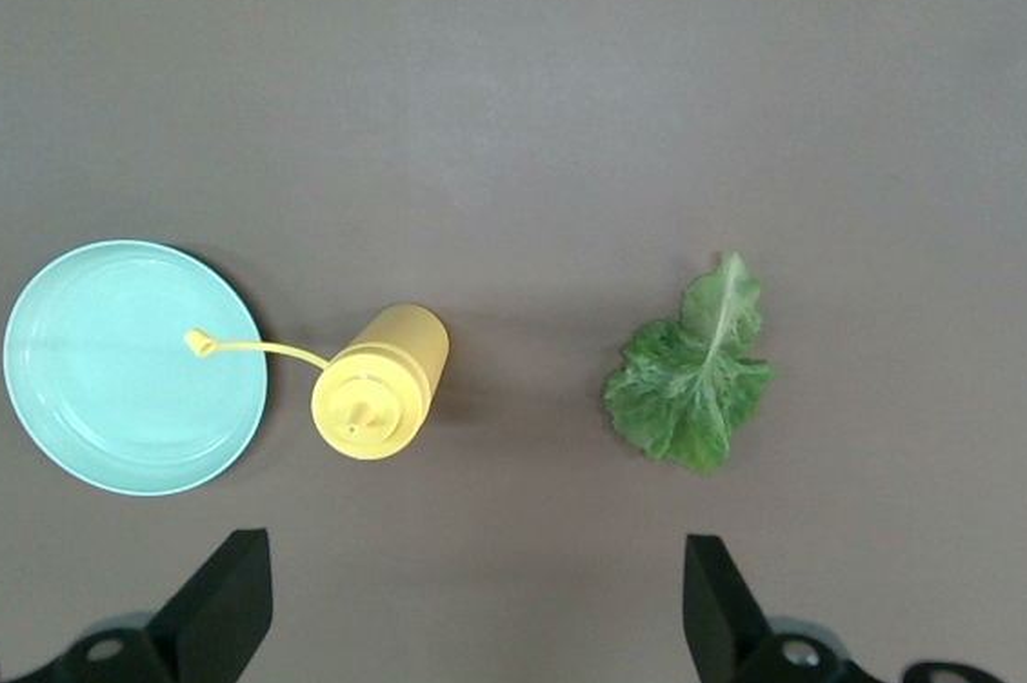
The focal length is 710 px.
Q1. Estimate the lettuce leaf's real width, not how big it looks in the image.
A1. 4.1 inches.

Q2. camera to the lettuce leaf distance pls
A2. 21.0 inches.

Q3. I'm about to grab the mint-green plate. How wide is it?
A3. 7.7 inches.

